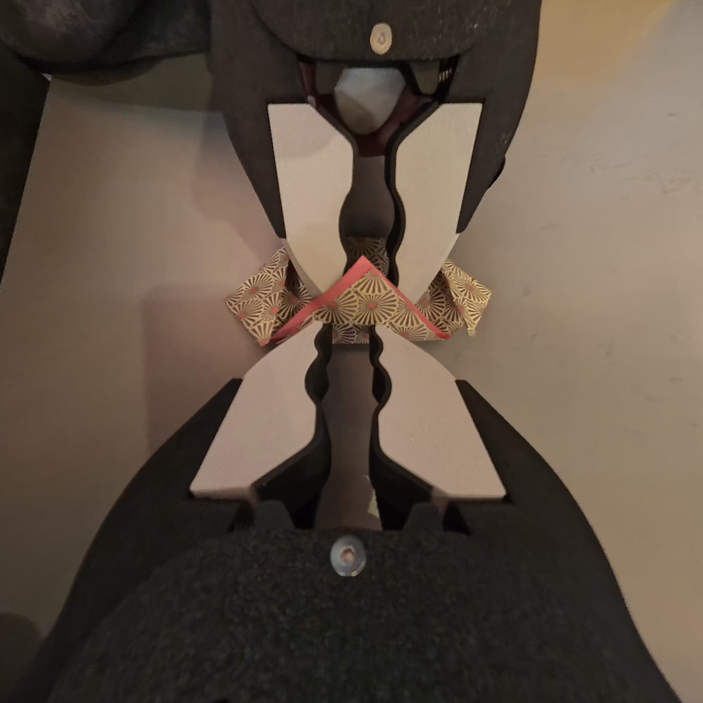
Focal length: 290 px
Q: I want to know how far the bare table at pixel <570, 266> is from the camera.
1) 8.3 centimeters 2) 37.7 centimeters 3) 80.5 centimeters 4) 17.6 centimeters
A: 4
Q: distance from camera to the spot at <315, 353>?
1) 19.5 centimeters 2) 10.4 centimeters 3) 5.6 centimeters
A: 2
Q: Which has the lower depth value, the spot at <427, 686> or the spot at <701, 350>?
1) the spot at <427, 686> 2) the spot at <701, 350>
A: 1
Q: I want to know how far the spot at <608, 122> is from the camera.
1) 19.7 centimeters 2) 11.0 centimeters
A: 1
Q: Let me know the depth of the spot at <257, 358>.
1) 15.2 centimeters 2) 3.7 centimeters 3) 30.9 centimeters 4) 7.5 centimeters
A: 1
Q: Tell me how far into the scene the spot at <37, 386> sits, measured from the camera.
1) 14.1 centimeters 2) 6.5 centimeters 3) 30.4 centimeters
A: 1
Q: What distance is the spot at <179, 663> from the camera at?
1) 2.2 centimeters 2) 1.3 centimeters 3) 0.7 centimeters 4) 3.8 centimeters
A: 4
